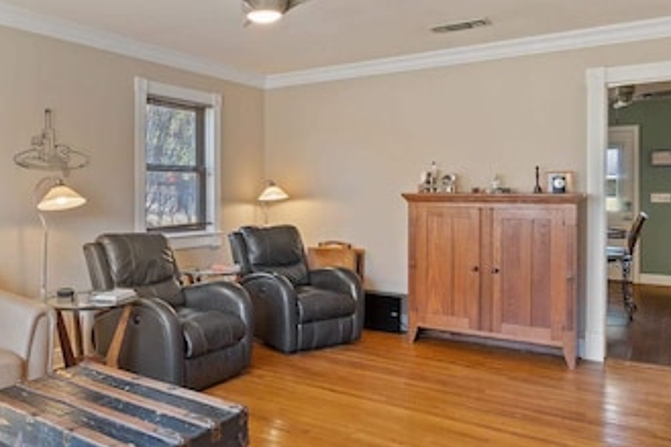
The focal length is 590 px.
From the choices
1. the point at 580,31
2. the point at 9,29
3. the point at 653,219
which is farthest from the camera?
the point at 653,219

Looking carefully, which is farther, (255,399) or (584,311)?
(584,311)

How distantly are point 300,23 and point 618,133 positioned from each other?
5753mm

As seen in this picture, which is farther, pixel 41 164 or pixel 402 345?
pixel 402 345

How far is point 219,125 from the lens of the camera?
18.4 feet

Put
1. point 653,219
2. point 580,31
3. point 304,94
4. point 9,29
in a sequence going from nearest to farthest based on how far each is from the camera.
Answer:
1. point 9,29
2. point 580,31
3. point 304,94
4. point 653,219

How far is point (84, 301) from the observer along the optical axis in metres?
3.36

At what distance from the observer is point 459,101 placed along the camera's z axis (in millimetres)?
5440

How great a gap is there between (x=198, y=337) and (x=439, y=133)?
9.88ft

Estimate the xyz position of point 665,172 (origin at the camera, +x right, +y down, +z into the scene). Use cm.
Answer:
(407, -68, 840)

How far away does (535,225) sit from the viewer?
15.9 feet

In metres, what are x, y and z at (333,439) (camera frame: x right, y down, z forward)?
(-0.04, 1.11, 3.17)

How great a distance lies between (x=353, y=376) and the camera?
425 cm

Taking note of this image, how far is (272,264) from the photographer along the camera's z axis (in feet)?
16.8

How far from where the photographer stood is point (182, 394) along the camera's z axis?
7.01 feet

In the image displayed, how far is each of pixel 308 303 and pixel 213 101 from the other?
2181 millimetres

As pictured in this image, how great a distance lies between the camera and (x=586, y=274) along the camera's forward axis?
16.6 feet

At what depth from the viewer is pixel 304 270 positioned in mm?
5304

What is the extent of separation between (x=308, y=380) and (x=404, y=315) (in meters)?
1.63

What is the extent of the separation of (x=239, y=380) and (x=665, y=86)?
6079 millimetres

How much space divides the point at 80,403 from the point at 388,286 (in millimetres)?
4140

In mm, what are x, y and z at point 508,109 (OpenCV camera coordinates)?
(1398, -969, 5264)
